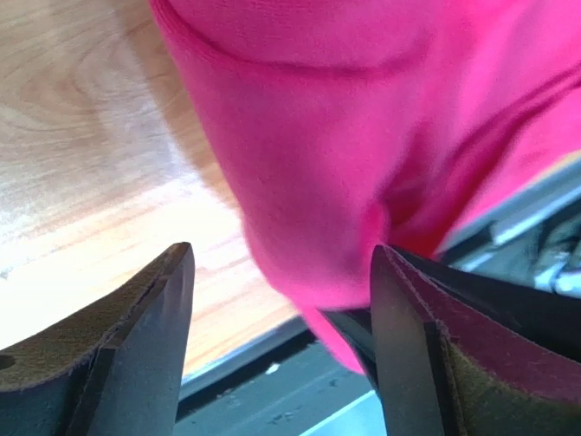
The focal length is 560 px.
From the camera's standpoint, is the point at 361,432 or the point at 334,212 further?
the point at 361,432

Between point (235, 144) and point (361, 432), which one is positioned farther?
point (361, 432)

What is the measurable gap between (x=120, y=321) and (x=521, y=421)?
0.062 meters

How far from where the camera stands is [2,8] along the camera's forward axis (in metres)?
0.110

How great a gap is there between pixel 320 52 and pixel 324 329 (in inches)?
4.86

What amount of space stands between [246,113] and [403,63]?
0.044 metres

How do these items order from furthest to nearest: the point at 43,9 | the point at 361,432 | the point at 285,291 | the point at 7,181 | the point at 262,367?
the point at 361,432, the point at 262,367, the point at 285,291, the point at 7,181, the point at 43,9

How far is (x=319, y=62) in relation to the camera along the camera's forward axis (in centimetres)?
13.2

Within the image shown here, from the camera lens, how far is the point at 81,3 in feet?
0.386

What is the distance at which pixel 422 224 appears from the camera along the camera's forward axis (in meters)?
0.238

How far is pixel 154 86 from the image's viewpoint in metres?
0.143

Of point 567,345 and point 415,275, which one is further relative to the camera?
point 567,345

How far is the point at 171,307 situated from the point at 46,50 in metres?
0.063

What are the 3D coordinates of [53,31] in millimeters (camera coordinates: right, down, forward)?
(-51, -40, 119)

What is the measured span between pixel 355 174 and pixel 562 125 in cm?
14.7

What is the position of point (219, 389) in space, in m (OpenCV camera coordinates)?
(-0.036, 0.087, 0.291)

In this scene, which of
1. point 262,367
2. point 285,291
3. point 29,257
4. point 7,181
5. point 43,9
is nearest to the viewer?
point 43,9

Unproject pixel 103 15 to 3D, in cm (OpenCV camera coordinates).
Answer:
(-4.2, -4.5, 12.2)

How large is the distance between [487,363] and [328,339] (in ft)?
0.505

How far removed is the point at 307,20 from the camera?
123 millimetres

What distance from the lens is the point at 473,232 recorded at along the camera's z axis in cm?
34.2

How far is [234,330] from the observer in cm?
25.6

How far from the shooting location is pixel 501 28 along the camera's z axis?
192mm
